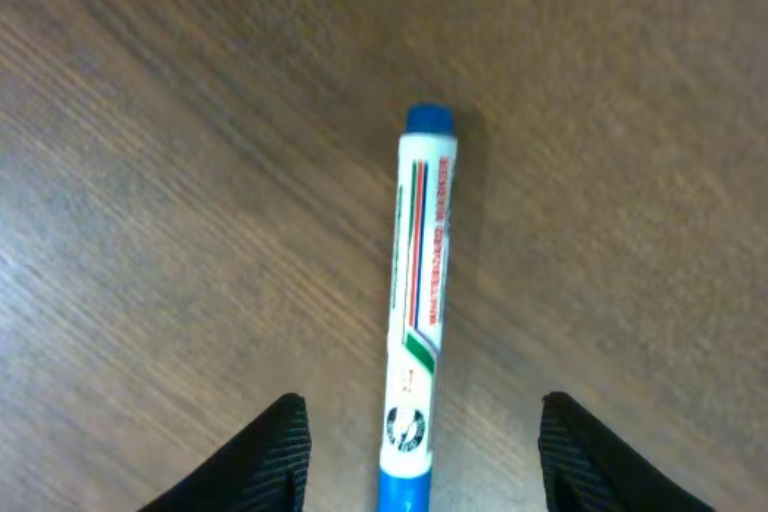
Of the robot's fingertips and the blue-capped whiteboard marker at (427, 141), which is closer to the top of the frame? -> The blue-capped whiteboard marker at (427, 141).
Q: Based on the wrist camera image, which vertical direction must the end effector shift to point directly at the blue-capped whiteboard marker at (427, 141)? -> Up.
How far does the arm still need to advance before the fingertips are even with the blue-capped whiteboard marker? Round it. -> 5 centimetres.
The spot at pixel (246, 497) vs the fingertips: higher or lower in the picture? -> Lower.
